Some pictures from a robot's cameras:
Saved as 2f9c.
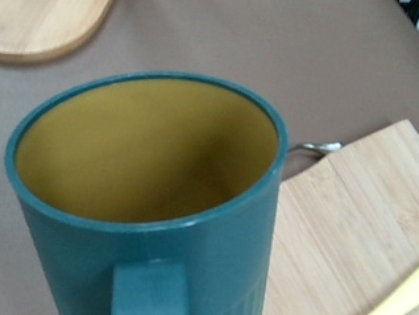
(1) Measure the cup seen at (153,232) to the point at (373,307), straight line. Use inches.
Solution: approximately 10.6 inches
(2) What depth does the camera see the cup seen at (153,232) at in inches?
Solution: approximately 4.6 inches
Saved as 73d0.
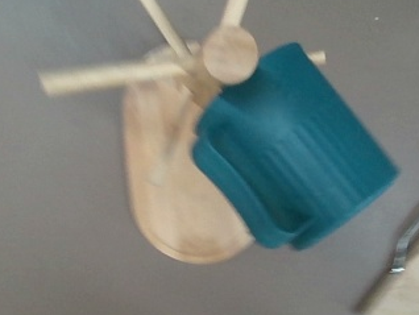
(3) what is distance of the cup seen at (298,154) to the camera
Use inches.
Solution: approximately 9.5 inches
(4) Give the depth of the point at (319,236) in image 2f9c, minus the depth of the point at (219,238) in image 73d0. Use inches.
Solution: -6.6 inches
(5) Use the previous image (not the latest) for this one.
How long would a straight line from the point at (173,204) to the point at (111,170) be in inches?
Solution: approximately 1.2 inches
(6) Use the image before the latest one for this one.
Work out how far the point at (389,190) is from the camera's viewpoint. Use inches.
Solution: approximately 15.2 inches
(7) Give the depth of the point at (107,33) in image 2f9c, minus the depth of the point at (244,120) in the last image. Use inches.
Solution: 6.6 inches
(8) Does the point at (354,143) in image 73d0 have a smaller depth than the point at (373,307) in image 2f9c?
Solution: yes
